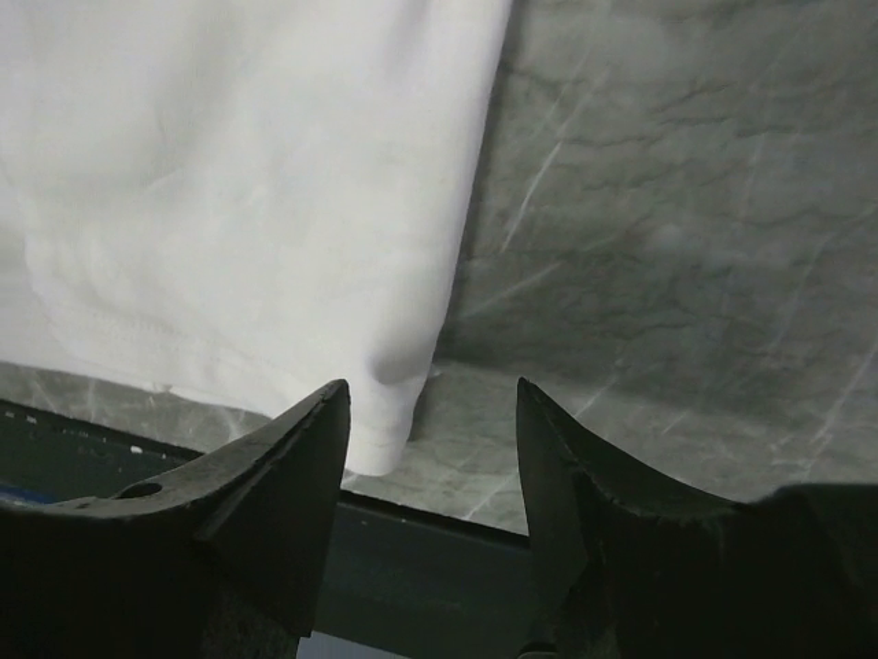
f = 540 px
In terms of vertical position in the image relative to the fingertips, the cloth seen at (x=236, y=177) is further up.
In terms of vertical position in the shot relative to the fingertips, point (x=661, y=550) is further down.
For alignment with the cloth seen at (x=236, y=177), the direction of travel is left.
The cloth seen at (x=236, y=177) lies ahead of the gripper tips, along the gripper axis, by 4.4 cm.
